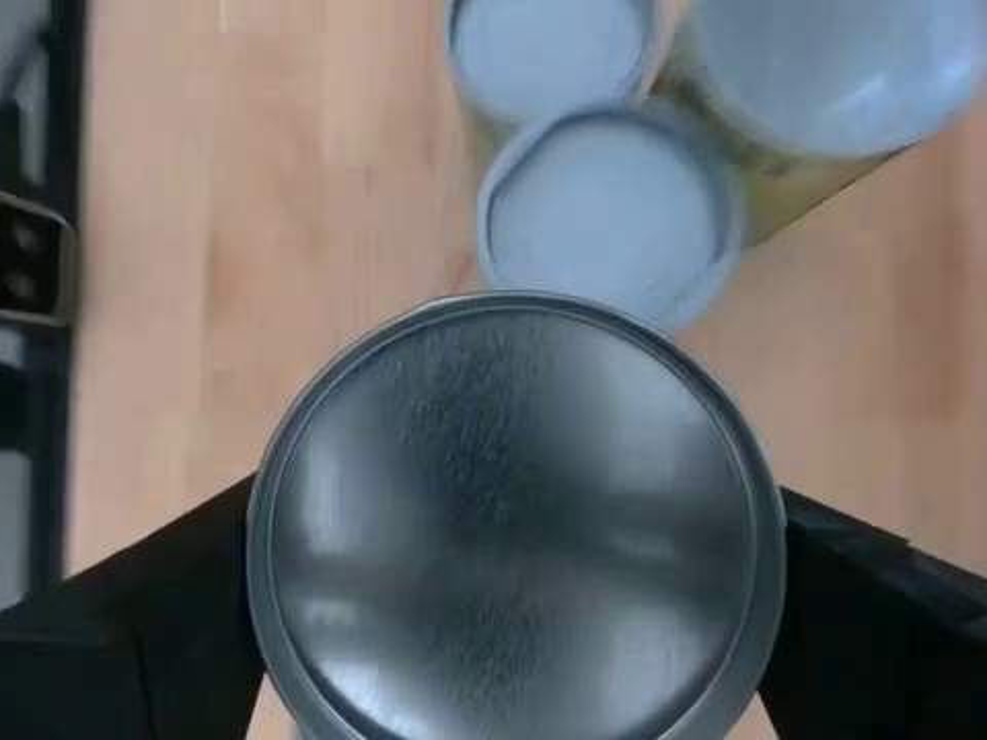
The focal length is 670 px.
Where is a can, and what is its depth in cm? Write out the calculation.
Position in the image: (519, 547)
Edges: (249, 515), (782, 515)
Size in the image = 782 − 249 = 533 px
True size ≈ 6.6 cm
Depth = focal length × true size / size in the image = 670 × 6.6 / 533 = 8.3 cm
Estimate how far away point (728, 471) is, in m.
0.08
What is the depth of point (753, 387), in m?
0.24
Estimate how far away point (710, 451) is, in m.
0.08
